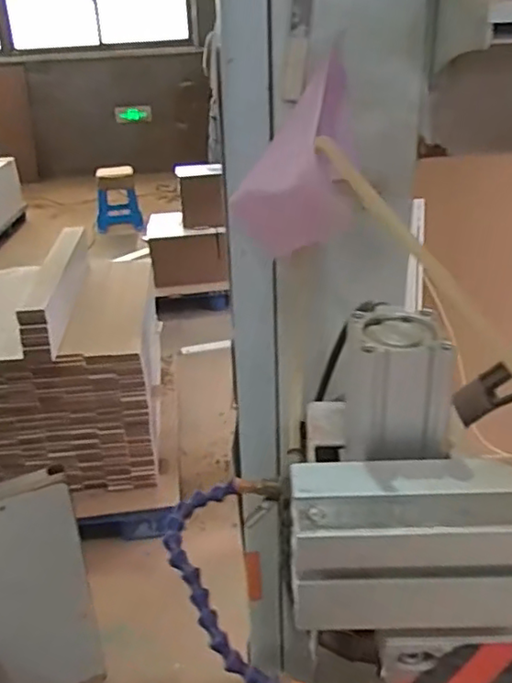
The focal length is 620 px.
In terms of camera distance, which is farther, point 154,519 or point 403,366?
point 154,519

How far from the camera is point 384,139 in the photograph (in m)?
0.571

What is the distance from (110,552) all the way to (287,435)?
4.639ft

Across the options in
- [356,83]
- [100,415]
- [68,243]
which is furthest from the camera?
[68,243]

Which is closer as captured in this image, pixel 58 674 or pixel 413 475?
pixel 413 475

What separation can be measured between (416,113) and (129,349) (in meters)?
1.321

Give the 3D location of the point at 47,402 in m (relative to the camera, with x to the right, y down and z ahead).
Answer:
(-0.613, 0.178, 1.813)

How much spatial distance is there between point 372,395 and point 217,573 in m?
1.746

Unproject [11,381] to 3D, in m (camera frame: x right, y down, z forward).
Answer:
(-0.694, 0.113, 1.748)

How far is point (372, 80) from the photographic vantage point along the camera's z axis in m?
0.548

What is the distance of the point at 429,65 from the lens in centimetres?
56.1

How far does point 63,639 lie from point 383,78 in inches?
33.28

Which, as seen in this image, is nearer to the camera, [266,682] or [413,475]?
[413,475]

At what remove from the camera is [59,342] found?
5.623ft

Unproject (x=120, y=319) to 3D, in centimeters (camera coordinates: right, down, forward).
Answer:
(-42.0, -7.0, 190.4)

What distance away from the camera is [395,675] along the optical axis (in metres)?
0.458

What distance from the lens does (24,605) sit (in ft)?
2.794

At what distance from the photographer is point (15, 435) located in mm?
1856

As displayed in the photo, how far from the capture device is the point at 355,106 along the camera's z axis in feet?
1.816

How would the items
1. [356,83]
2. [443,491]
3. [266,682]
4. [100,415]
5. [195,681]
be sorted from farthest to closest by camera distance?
[100,415] → [195,681] → [356,83] → [266,682] → [443,491]

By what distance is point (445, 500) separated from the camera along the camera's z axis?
39.9 centimetres

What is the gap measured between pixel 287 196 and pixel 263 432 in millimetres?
305

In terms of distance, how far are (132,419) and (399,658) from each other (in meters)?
1.499
